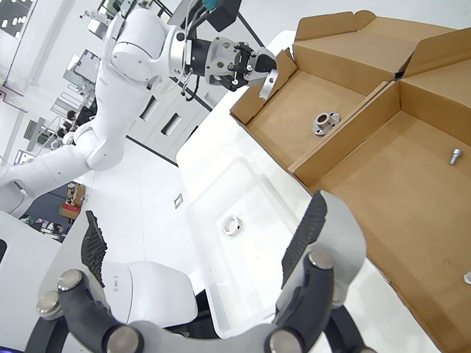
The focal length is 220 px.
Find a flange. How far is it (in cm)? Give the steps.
Location: (325, 123)
Endpoints: (313, 132), (335, 112)
Apparent size = √((335 − 313)² + (132 − 112)²) = 30 px
Actual size ≈ 5.8 cm
Depth = focal length × actual size ÷ apparent size = 220 × 5.8 ÷ 30 = 42.5 cm
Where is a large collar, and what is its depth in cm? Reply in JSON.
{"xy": [268, 84], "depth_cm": 35.8}
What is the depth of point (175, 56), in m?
0.353
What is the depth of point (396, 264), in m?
0.277
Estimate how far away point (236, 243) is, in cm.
50.6
